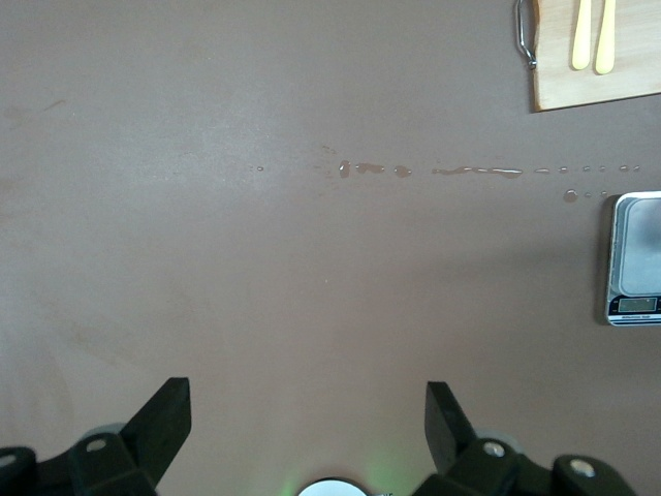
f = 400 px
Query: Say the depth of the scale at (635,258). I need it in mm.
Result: approximately 571 mm
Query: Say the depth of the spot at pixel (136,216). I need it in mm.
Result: approximately 625 mm
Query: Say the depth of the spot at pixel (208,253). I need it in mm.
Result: approximately 633 mm
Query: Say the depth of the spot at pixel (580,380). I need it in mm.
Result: approximately 650 mm
